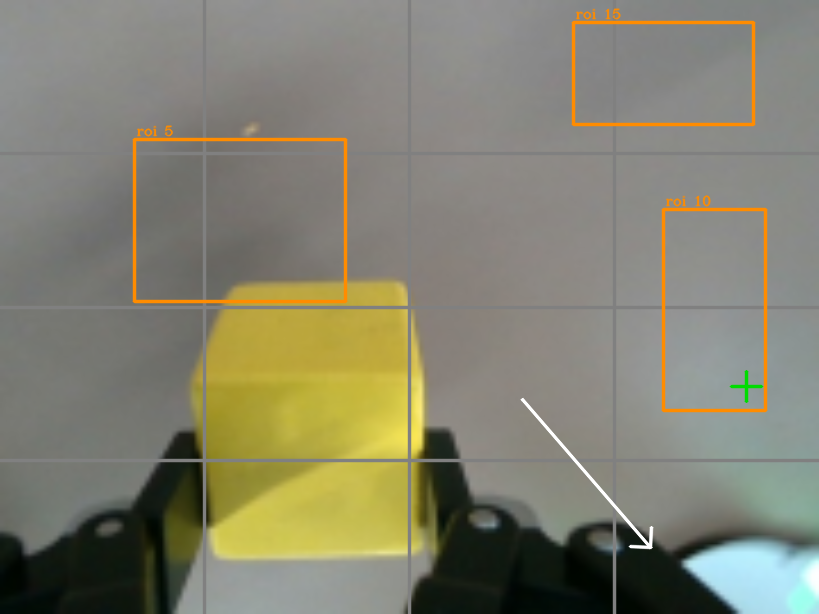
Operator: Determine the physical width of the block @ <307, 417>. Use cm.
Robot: 4.8 cm
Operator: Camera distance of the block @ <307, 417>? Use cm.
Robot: 13.6 cm
